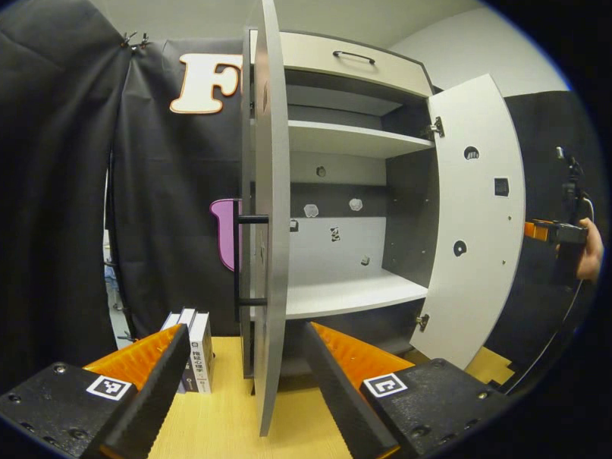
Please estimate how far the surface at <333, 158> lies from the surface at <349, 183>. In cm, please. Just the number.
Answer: 10.2
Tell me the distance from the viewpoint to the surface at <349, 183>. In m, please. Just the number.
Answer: 0.778
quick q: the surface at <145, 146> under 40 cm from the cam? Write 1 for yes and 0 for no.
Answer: 0
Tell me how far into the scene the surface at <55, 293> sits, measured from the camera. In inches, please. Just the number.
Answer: 13.5
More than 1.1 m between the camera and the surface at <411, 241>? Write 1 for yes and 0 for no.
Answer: 0
